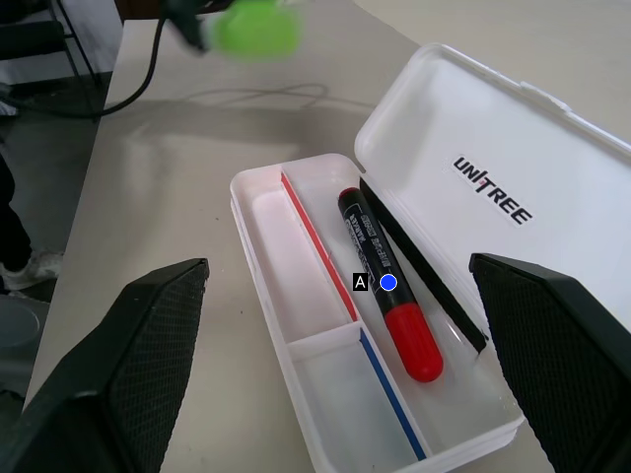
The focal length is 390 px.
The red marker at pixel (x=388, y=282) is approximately 17 mm in width.
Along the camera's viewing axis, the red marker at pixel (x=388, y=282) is 191 mm out.
